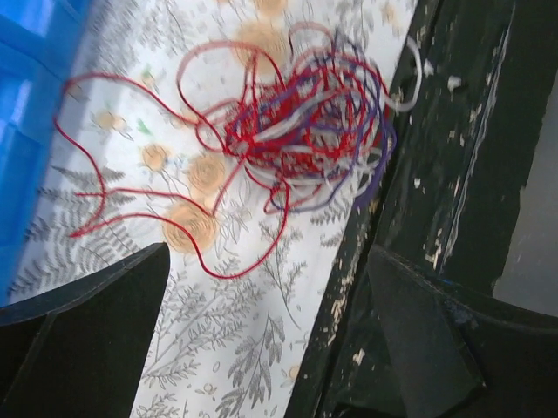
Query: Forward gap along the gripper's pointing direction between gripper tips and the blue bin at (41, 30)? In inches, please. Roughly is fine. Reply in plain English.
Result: In the pointing direction, the distance still to close between the jaws and the blue bin at (41, 30) is 5 inches.
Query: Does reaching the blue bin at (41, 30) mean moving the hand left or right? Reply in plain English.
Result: Relative to the end effector, the blue bin at (41, 30) falls on the left.
